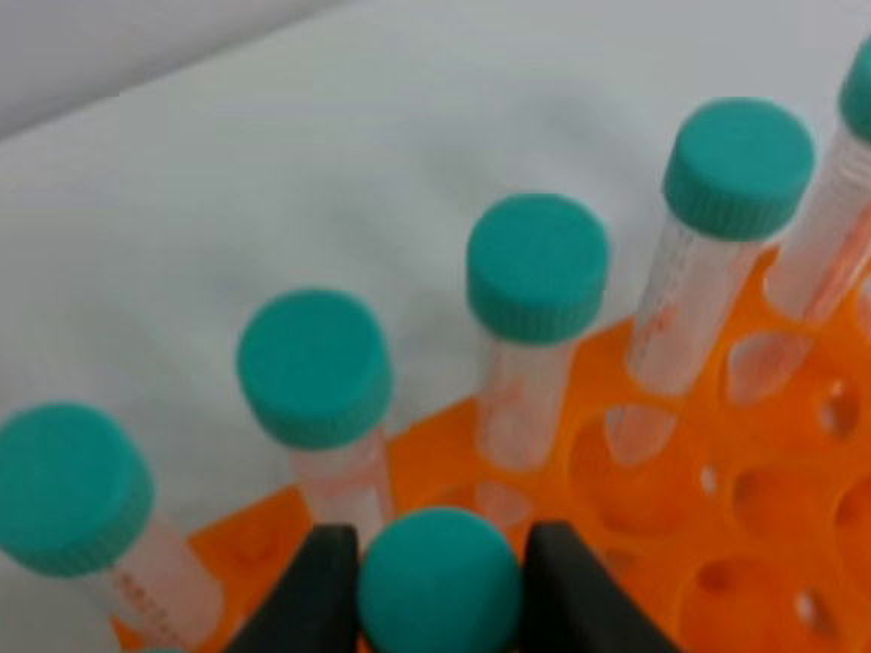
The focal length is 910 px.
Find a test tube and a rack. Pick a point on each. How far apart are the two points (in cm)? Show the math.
Test tube: pixel (442, 590), depth ≈ 10.8 cm
Rack: pixel (771, 575), depth ≈ 17.9 cm
Gap in the image plane ≈ 6.7 cm
Depth gap = 17.9 - 10.8 = 7.1 cm
Distance = √(gap in the image plane² + depth gap²) = √(6.7² + 7.1²) = 9.8 cm
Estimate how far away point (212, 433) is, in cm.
24.4
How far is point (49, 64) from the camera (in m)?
0.29
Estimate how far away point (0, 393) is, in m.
0.25
